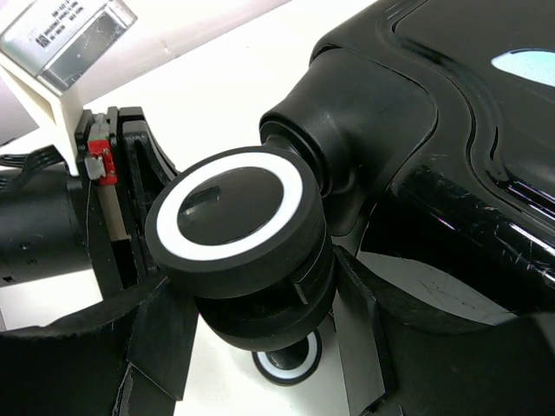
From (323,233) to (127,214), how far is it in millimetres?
103

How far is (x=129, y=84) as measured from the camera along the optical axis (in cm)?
53.8

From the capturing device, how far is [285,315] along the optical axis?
0.112 meters

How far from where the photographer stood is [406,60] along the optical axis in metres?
0.200

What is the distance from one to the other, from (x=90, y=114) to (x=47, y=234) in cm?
5.9

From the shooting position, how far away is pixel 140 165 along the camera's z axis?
0.160 meters

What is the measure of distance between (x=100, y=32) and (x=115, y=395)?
0.127m

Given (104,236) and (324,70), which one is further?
(324,70)

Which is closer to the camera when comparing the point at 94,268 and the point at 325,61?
the point at 94,268

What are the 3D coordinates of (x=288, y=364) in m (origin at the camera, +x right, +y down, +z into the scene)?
(0.008, 0.130, 0.288)

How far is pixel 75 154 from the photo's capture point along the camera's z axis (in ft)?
0.477

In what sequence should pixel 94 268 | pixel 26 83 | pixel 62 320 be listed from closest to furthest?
pixel 62 320 → pixel 26 83 → pixel 94 268

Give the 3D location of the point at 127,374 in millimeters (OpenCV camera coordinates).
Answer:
(-32, 35, 72)

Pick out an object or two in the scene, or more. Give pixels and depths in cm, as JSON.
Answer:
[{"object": "white-ringed wheel", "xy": [228, 217], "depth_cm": 10.5}]

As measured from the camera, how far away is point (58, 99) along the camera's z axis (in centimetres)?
13.5

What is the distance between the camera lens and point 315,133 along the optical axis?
0.187 meters

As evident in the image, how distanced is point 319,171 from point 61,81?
12.7 centimetres

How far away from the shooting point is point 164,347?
9.3 cm
